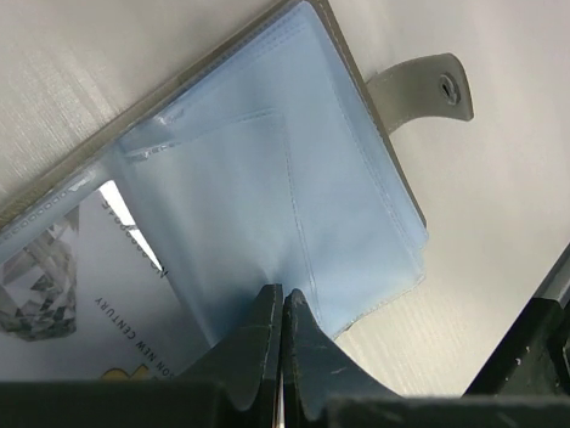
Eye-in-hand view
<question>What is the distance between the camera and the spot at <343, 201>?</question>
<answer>The depth is 15.4cm.</answer>
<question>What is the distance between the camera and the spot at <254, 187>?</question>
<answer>The depth is 13.7cm.</answer>
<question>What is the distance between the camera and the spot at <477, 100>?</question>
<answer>The depth is 21.6cm.</answer>
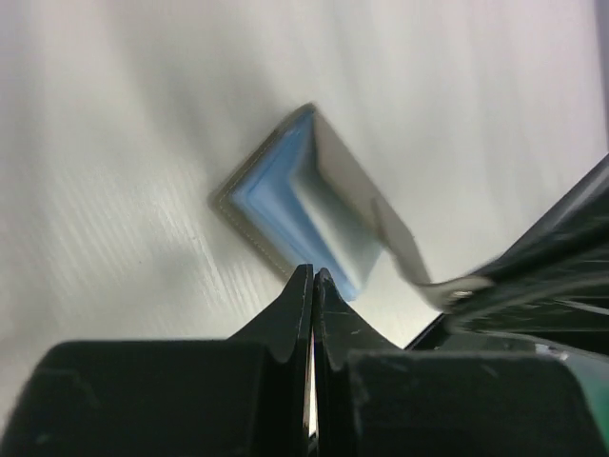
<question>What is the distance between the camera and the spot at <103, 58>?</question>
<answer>The depth is 15.0cm.</answer>
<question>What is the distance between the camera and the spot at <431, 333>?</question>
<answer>The depth is 29.3cm.</answer>
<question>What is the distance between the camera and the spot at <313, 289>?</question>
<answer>The depth is 11.5cm.</answer>
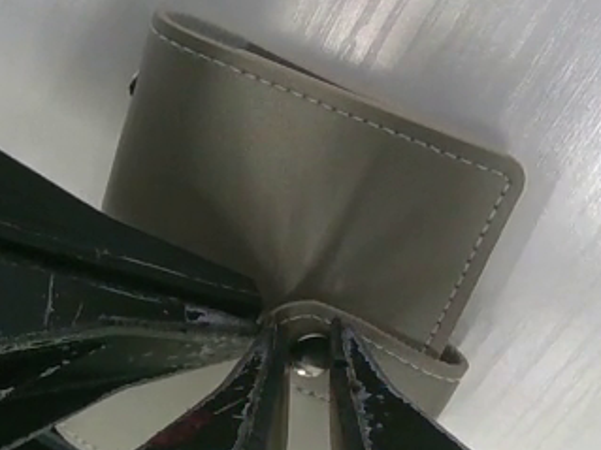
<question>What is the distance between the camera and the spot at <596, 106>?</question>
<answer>The depth is 13.6cm.</answer>
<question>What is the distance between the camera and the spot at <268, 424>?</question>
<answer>The depth is 9.6cm.</answer>
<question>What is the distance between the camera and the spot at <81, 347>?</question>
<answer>The depth is 11.9cm.</answer>
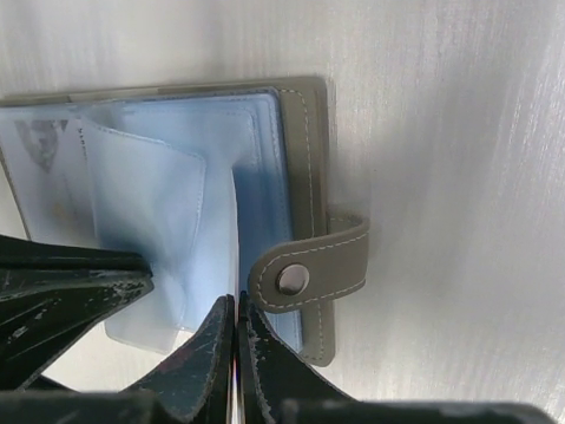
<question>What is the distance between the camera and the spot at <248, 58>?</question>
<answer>The depth is 14.4cm.</answer>
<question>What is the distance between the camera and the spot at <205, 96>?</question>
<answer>The depth is 14.8cm.</answer>
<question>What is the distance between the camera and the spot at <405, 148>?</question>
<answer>The depth is 13.3cm.</answer>
